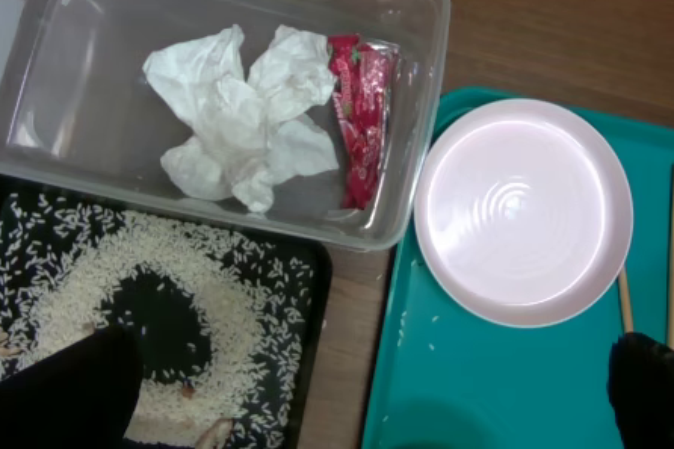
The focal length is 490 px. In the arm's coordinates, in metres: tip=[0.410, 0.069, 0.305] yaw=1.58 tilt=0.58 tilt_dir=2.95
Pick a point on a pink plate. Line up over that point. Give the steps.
Pink plate: pixel (522, 212)
Spot straight below the gripper: (326, 263)
Offset right in the picture ≈ 0.164 m
Offset up in the picture ≈ 0.042 m
Picture right, in the arm's axes = (cos(yaw), sin(yaw)) = (cos(1.58), sin(1.58)) = (-0.009, 1.000)
Picture up, in the arm's axes = (-sin(yaw), cos(yaw)) = (-1.000, -0.009)
Move = offset right * picture right + offset up * picture up = 0.164 * (-0.009, 1.000) + 0.042 * (-1.000, -0.009) = (-0.043, 0.164) m
Target = tip + move = (0.410, 0.069) + (-0.043, 0.164) = (0.367, 0.233) m
Distance to move = sqrt((-0.043)^2 + 0.164^2) = 0.170 m
Lined up already (within 0.02 m)? 0.170 >= 0.02, so no
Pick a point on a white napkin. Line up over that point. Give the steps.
White napkin: pixel (253, 147)
Spot straight below the gripper: (326, 263)
Offset right in the picture ≈ -0.056 m
Offset up in the picture ≈ 0.086 m
Picture right, in the arm's axes = (cos(yaw), sin(yaw)) = (cos(1.58), sin(1.58)) = (-0.009, 1.000)
Picture up, in the arm's axes = (-sin(yaw), cos(yaw)) = (-1.000, -0.009)
Move = offset right * picture right + offset up * picture up = -0.056 * (-0.009, 1.000) + 0.086 * (-1.000, -0.009) = (-0.085, -0.057) m
Target = tip + move = (0.410, 0.069) + (-0.085, -0.057) = (0.325, 0.012) m
Distance to move = sqrt((-0.085)^2 + (-0.057)^2) = 0.102 m
Lined up already (within 0.02 m)? 0.102 >= 0.02, so no
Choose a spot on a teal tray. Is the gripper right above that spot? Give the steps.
Teal tray: pixel (488, 386)
Spot straight below the gripper: (326, 263)
Offset right in the picture ≈ 0.135 m
Offset up in the picture ≈ -0.100 m
Picture right, in the arm's axes = (cos(yaw), sin(yaw)) = (cos(1.58), sin(1.58)) = (-0.009, 1.000)
Picture up, in the arm's axes = (-sin(yaw), cos(yaw)) = (-1.000, -0.009)
Move = offset right * picture right + offset up * picture up = 0.135 * (-0.009, 1.000) + (-0.100) * (-1.000, -0.009) = (0.099, 0.136) m
Target = tip + move = (0.410, 0.069) + (0.099, 0.136) = (0.509, 0.205) m
Distance to move = sqrt(0.099^2 + 0.136^2) = 0.168 m
Lined up (within 0.02 m)? 0.168 >= 0.02, so no
